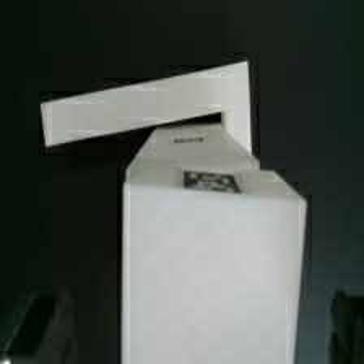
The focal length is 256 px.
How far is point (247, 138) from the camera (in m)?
0.219
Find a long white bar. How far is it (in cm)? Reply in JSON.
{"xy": [147, 106], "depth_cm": 21.2}
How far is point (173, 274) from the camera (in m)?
0.085
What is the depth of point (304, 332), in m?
0.264
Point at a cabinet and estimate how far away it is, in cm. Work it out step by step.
Pixel: (215, 260)
Endpoints: (122, 249), (292, 190)
Apparent size = sqrt((292 - 122)**2 + (249 - 190)**2) = 180 px
True size ~ 5.9 cm
Depth = focal length * true size / apparent size = 256 * 5.9 / 180 = 8.4 cm
